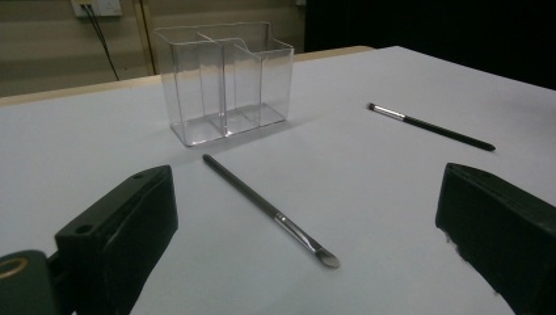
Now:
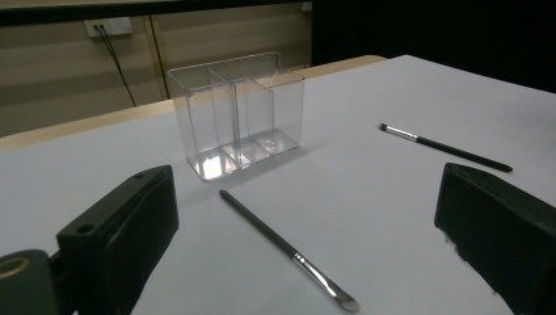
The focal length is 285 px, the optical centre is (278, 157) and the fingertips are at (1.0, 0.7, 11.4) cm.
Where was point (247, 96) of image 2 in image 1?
[235, 71]
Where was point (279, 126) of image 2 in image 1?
[267, 101]
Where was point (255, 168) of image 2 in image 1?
[240, 137]
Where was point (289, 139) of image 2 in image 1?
[276, 113]
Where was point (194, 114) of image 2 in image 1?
[180, 84]
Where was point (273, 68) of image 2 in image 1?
[263, 43]
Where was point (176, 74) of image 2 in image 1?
[162, 32]
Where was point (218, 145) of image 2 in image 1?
[203, 114]
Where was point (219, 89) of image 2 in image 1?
[207, 59]
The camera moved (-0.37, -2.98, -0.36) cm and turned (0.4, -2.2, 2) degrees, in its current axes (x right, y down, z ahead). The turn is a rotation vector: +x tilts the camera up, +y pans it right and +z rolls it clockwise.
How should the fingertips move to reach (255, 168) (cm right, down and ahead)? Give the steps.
Same point in image 1: (240, 137)
Lens distortion: small
Corrected for the turn = (240, 137) rotated by (-0.4, 2.2, -2) degrees = (250, 140)
Shift in y = 140 − 168 = -28 px
Pixels from centre = 140 − 157 = -17 px
Depth = (focal length × move down − pixels from centre × move ahead) ÷ shift = (285 × (-2.98) − (-17) × (-0.36)) ÷ (-28) = (-849.3 − 6.12) ÷ (-28) = -855.42 ÷ (-28) = 30.6 cm
Right of the camera = (x − centre x) × depth ÷ focal length = (255 − 278) × 30.6 ÷ 285 = -2.5 cm
Down from the camera = (y − centre y) × depth ÷ focal length = (168 − 157) × 30.6 ÷ 285 = 1.2 cm
From the fingertips = (right, down, depth) − fingertips = (-2.5, 1.2, 30.6) − (1.0, 0.7, 11.4) = (-3.5, 0.5, 19.2) cm
Between the fingers? no
